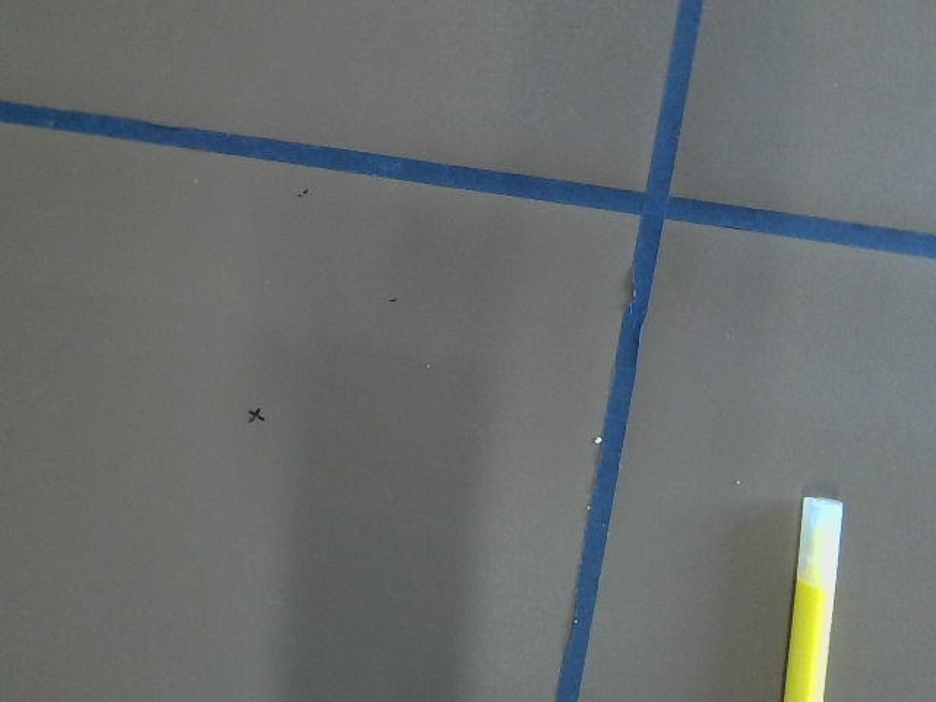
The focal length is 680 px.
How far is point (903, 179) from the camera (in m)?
0.291
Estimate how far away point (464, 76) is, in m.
0.307
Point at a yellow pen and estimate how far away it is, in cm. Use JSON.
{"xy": [816, 569], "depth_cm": 29.6}
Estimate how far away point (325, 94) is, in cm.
31.2
